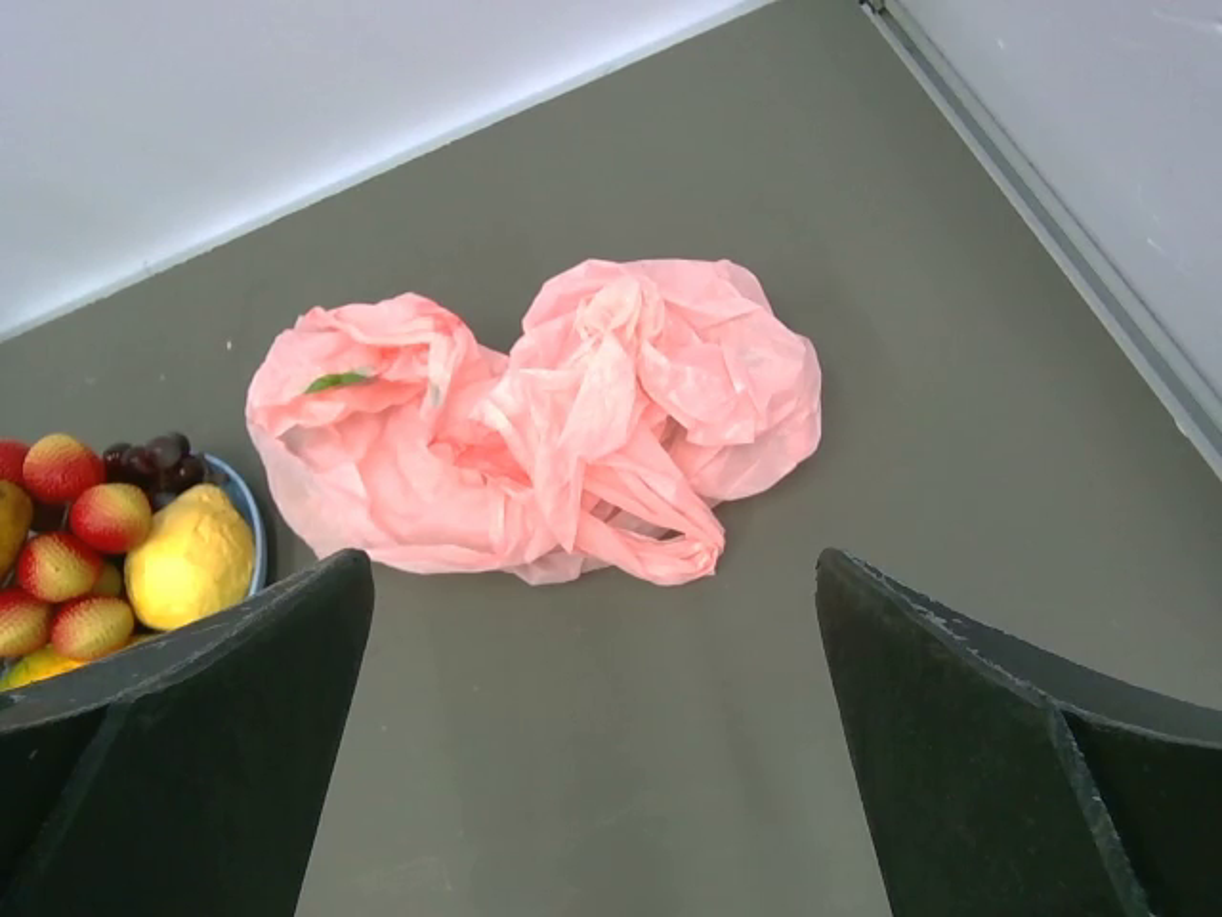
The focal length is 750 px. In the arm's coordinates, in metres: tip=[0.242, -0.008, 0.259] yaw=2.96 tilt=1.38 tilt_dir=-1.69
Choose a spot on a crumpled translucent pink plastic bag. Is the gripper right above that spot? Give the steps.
Crumpled translucent pink plastic bag: at (545, 421)
Where the gripper would land: (745, 743)
Gap right in the picture ≈ -0.070 m
Gap up in the picture ≈ 0.131 m
Picture right, in the arm's axes = (cos(yaw), sin(yaw)) = (cos(2.96), sin(2.96)) = (-0.984, 0.181)
Picture up, in the arm's axes = (-sin(yaw), cos(yaw)) = (-0.181, -0.984)
Move = gap right × picture right + gap up × picture up = -0.070 × (-0.984, 0.181) + 0.131 × (-0.181, -0.984) = (0.045, -0.142) m
Goal = tip + move = (0.242, -0.008) + (0.045, -0.142) = (0.287, -0.150) m
Distance to move = √(0.045² + (-0.142)²) = 0.149 m
Lined up (within 0.02 m)? 0.149 ≥ 0.02, so no
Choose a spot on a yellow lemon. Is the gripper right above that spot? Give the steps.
Yellow lemon: at (188, 558)
Where the gripper would land: (745, 743)
Gap right in the picture ≈ -0.293 m
Gap up in the picture ≈ 0.098 m
Picture right, in the arm's axes = (cos(yaw), sin(yaw)) = (cos(2.96), sin(2.96)) = (-0.984, 0.181)
Picture up, in the arm's axes = (-sin(yaw), cos(yaw)) = (-0.181, -0.984)
Move = gap right × picture right + gap up × picture up = -0.293 × (-0.984, 0.181) + 0.098 × (-0.181, -0.984) = (0.271, -0.149) m
Goal = tip + move = (0.242, -0.008) + (0.271, -0.149) = (0.513, -0.157) m
Distance to move = √(0.271² + (-0.149)²) = 0.309 m
Lined up (within 0.02 m)? 0.309 ≥ 0.02, so no
